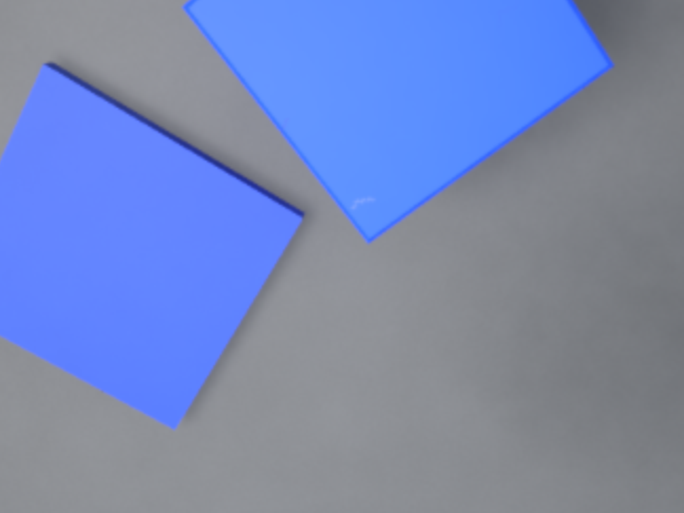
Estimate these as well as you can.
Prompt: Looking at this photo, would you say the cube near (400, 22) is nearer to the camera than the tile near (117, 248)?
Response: yes

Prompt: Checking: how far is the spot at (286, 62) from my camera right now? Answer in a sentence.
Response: The spot at (286, 62) has a depth from the camera of 0.119 m.

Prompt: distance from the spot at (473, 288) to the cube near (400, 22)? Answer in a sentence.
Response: Going straight from the spot at (473, 288) to the cube near (400, 22) covers 0.069 m.

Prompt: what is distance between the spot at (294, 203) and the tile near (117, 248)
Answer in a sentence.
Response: The tile near (117, 248) lies at a distance from the spot at (294, 203) of about 0.036 m.

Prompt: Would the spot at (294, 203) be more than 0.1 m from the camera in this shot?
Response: yes

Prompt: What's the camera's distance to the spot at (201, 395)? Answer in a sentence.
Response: The image puts the spot at (201, 395) at a depth of 0.182 m.

